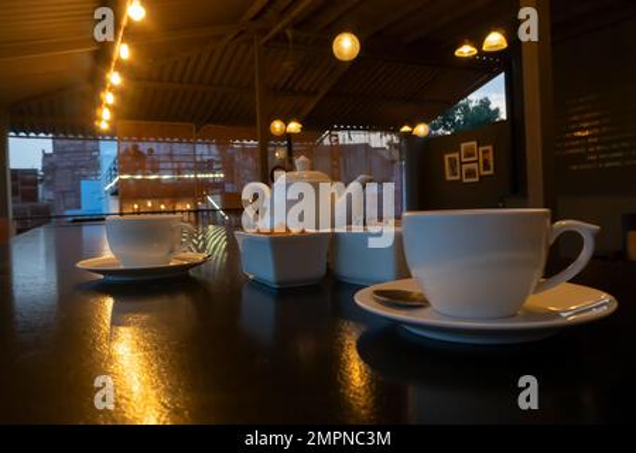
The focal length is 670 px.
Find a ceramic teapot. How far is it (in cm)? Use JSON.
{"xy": [313, 184], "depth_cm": 102.0}
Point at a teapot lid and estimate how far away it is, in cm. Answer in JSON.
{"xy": [305, 171], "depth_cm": 106.0}
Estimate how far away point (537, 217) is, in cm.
66.8
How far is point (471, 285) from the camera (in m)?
0.665
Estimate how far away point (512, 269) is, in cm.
66.4
